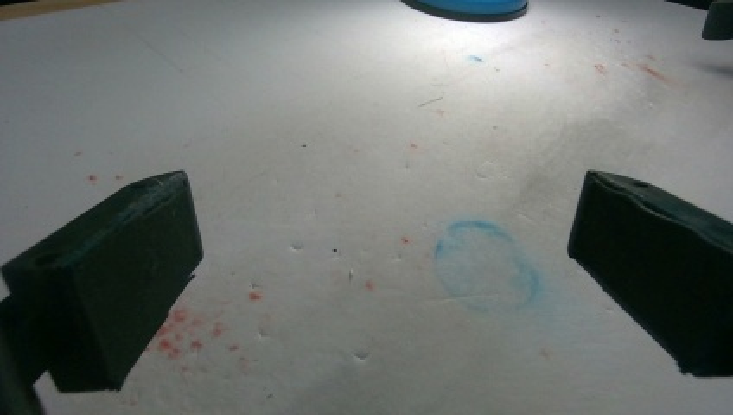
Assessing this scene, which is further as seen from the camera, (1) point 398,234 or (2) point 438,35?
(2) point 438,35

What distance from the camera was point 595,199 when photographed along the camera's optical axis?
71 millimetres

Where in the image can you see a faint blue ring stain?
[486,263]

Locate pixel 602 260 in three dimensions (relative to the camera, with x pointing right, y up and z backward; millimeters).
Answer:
(45, -10, -71)

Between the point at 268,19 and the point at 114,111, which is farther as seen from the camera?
the point at 268,19

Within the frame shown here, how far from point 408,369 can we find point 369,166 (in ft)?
0.361

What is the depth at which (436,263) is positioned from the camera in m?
0.166

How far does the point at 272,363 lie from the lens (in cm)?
13.1

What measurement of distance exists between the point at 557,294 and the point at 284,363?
11.5cm

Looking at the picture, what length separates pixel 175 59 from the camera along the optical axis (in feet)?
0.903

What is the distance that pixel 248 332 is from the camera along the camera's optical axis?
0.139 metres

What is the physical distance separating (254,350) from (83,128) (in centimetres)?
17.3

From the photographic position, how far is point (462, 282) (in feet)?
0.528

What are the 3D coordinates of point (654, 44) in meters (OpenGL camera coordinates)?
(0.280, 0.160, -0.363)

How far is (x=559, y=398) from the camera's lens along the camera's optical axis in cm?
13.1

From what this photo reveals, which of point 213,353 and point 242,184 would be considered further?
point 242,184

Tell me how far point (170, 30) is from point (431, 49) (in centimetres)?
21.8

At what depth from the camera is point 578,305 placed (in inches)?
6.18
